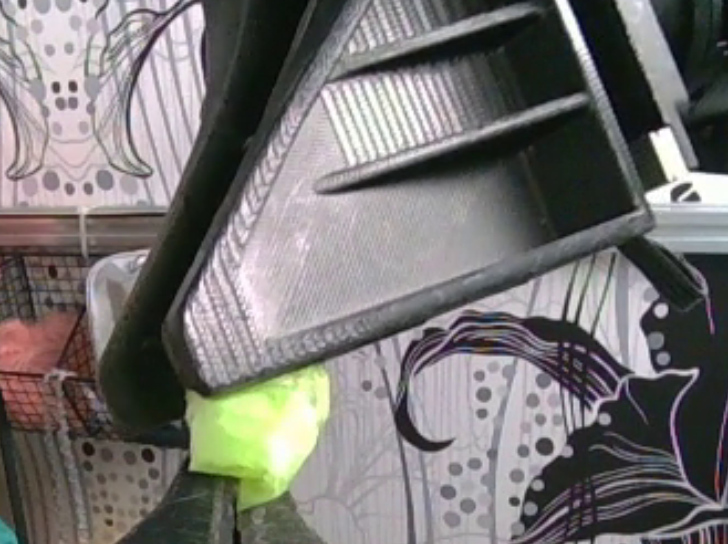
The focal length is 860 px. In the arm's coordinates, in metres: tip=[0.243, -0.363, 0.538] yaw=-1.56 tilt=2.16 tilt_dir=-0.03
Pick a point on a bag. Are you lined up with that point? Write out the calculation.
Bag: at (257, 430)
Going straight down, the gripper lands at: (235, 458)
Error right in the picture ≈ 0.004 m
Error up in the picture ≈ -0.021 m, after correcting for the viewing angle (in raw pixels, the point is above the landing spot)
Picture right, in the arm's axes = (cos(yaw), sin(yaw)) = (cos(-1.56), sin(-1.56)) = (0.011, -1.000)
Picture up, in the arm's axes = (-sin(yaw), cos(yaw)) = (1.000, 0.011)
Move = error right × picture right + error up × picture up = 0.004 × (0.011, -1.000) + (-0.021) × (1.000, 0.011) = (-0.021, -0.004) m
New position = tip + move = (0.243, -0.363) + (-0.021, -0.004) = (0.222, -0.367) m
Length of the move = √((-0.021)² + (-0.004)²) = 0.021 m
Lined up (within 0.02 m)? 0.021 ≥ 0.02, so no
